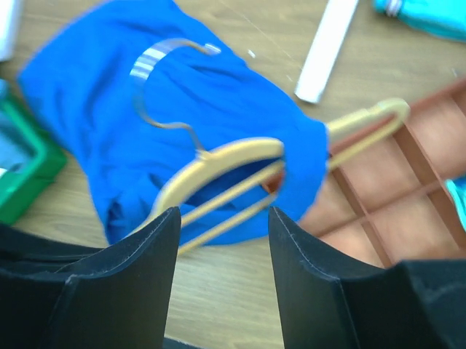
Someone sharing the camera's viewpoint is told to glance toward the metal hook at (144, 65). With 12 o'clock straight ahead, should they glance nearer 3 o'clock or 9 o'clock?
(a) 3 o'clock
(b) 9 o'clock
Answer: b
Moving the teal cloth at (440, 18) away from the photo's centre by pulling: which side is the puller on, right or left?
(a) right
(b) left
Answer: a
